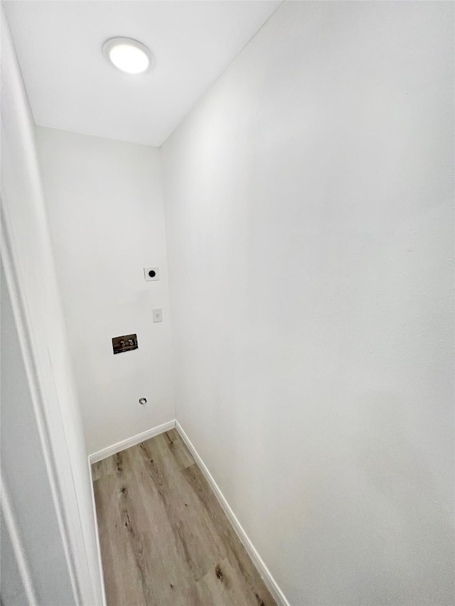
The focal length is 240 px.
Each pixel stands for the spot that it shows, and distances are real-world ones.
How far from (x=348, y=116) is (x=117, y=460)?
2.50m

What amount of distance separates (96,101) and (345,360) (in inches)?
64.7

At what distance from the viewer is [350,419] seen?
2.37ft

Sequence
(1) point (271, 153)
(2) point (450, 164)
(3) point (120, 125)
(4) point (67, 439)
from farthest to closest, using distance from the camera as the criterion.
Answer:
(3) point (120, 125)
(1) point (271, 153)
(4) point (67, 439)
(2) point (450, 164)

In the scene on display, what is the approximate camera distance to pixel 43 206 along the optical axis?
112cm

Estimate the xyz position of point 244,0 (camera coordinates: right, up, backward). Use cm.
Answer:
(5, 92, -72)

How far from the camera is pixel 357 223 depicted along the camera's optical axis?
635 millimetres

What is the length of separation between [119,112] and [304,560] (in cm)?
231

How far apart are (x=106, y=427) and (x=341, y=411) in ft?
6.19

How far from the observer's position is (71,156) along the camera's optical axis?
148 cm

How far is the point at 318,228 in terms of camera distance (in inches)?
28.8

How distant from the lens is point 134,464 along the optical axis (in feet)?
6.14

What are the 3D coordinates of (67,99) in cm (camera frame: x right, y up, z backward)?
(-79, 101, -117)

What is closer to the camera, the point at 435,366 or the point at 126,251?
the point at 435,366

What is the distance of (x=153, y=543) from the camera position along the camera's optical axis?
137 cm

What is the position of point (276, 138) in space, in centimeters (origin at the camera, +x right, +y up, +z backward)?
(17, 57, -82)

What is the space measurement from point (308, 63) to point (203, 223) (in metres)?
0.77

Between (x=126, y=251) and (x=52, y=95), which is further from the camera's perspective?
(x=126, y=251)

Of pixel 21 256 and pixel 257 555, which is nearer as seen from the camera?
pixel 21 256

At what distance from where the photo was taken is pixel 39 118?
132 cm

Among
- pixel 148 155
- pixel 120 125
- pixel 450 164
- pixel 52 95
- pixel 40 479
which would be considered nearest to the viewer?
pixel 40 479

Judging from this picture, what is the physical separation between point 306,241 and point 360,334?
33cm

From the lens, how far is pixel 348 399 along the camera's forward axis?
0.72m
